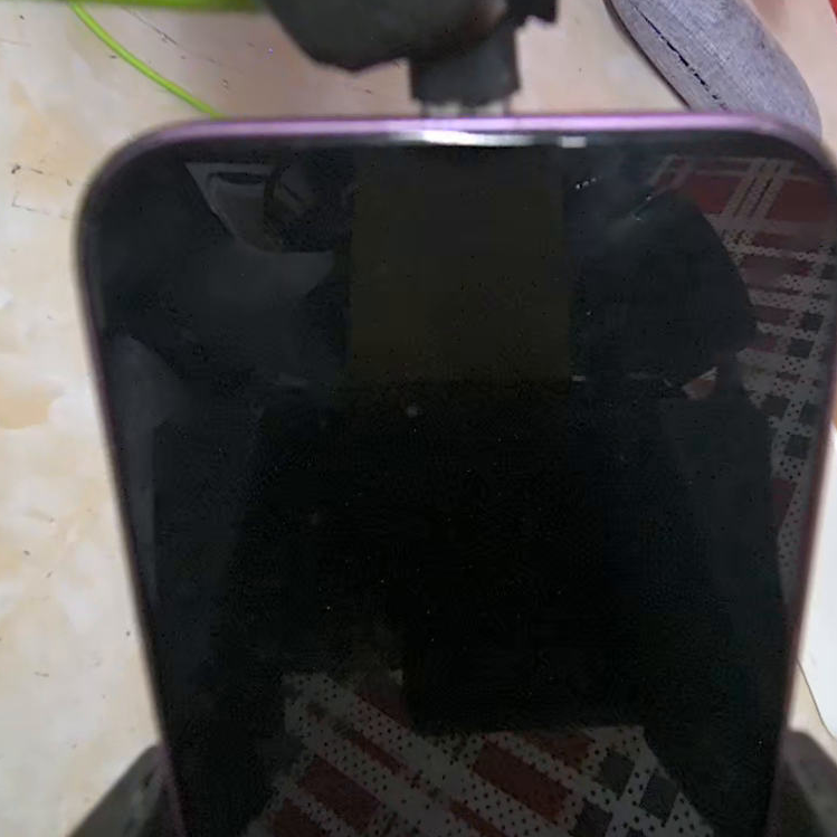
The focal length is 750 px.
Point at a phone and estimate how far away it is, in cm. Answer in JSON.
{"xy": [478, 517], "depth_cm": 8.0}
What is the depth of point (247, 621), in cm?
8.1
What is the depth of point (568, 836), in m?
0.088
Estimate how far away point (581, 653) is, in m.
0.083
